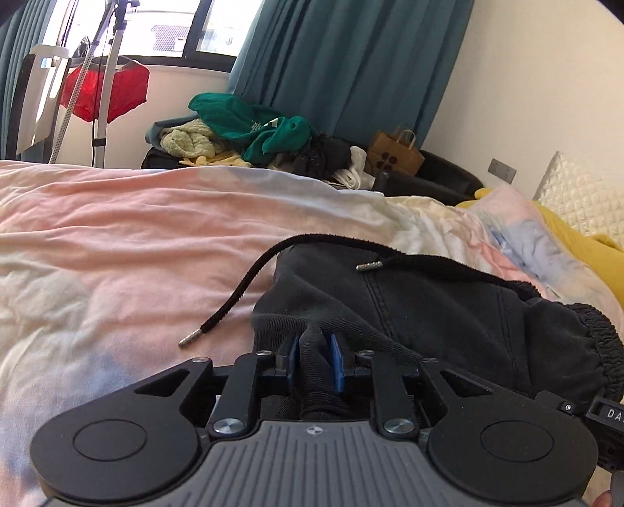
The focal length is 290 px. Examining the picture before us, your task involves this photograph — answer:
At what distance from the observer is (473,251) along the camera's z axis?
1.937ft

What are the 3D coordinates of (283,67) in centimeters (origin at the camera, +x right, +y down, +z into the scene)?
(-17.3, -107.3, 124.9)

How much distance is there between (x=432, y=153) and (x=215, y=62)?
1491 millimetres

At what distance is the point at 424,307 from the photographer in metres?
0.211

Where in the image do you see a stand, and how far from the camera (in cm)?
(105, 90), 63.3 cm

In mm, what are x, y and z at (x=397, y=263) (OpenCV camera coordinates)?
(64, -7, 227)

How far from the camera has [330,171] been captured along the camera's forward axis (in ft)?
3.893

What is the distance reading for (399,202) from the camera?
71.5 centimetres

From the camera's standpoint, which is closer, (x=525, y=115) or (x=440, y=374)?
(x=440, y=374)

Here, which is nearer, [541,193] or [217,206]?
[217,206]

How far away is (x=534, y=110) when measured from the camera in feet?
3.453

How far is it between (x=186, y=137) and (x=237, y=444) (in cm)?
131.9

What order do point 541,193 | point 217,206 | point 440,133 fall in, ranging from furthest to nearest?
point 440,133
point 541,193
point 217,206

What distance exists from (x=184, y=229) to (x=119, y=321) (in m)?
0.150

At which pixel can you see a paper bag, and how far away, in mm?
(396, 154), 1491 mm

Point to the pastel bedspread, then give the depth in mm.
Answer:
[116,233], 263 mm

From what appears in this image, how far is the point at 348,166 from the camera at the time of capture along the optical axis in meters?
1.229

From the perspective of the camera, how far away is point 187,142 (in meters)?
1.080

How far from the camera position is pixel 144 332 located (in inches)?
7.61

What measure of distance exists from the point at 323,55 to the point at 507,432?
5.615 ft
